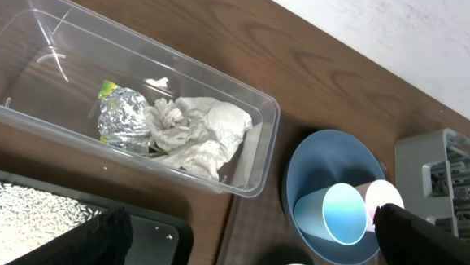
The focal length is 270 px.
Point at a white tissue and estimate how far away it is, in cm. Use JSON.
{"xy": [198, 125], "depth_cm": 35.4}
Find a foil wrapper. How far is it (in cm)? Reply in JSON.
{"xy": [122, 126], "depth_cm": 32.3}
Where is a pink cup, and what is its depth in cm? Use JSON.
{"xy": [378, 192], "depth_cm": 38.6}
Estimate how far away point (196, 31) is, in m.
0.449
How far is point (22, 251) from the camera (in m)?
0.270
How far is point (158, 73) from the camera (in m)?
0.351
